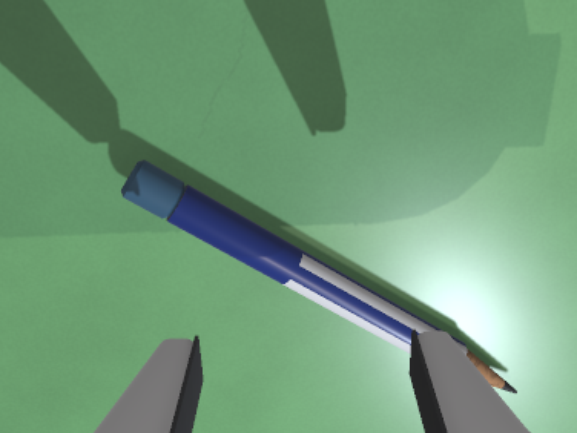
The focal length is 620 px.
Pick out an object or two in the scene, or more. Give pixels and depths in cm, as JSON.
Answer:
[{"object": "pen", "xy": [281, 260], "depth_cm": 13.3}]

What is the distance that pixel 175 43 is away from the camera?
12.1cm

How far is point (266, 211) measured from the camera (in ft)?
0.450

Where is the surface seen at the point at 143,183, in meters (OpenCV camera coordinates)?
(-0.029, -0.007, 0.125)

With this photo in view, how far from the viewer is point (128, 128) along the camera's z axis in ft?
0.421

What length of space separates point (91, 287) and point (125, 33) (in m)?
0.059

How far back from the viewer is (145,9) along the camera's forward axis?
4.64 inches

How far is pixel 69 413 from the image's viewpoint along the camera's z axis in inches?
6.41

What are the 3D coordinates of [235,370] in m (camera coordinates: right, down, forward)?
(-0.013, 0.039, 0.157)

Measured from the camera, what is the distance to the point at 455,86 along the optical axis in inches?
4.92

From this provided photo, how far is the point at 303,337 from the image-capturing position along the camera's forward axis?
0.153 m

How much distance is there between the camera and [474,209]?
0.138 m
